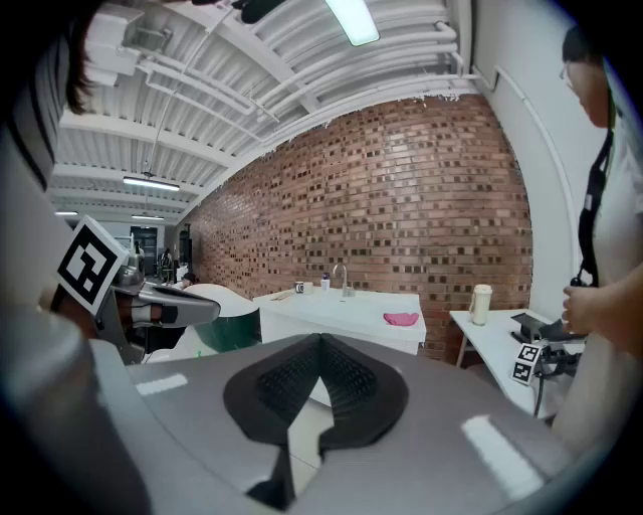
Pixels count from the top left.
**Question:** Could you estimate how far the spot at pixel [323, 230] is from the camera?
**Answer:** 1.284 meters.

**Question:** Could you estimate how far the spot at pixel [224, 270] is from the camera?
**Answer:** 2.177 meters.

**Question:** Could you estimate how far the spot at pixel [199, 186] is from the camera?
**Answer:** 3.054 meters.

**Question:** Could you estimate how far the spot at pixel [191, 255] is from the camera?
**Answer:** 2.623 meters.

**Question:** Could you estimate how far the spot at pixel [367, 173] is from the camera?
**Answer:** 1.089 meters.

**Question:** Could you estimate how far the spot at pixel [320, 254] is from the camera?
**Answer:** 1.294 meters.

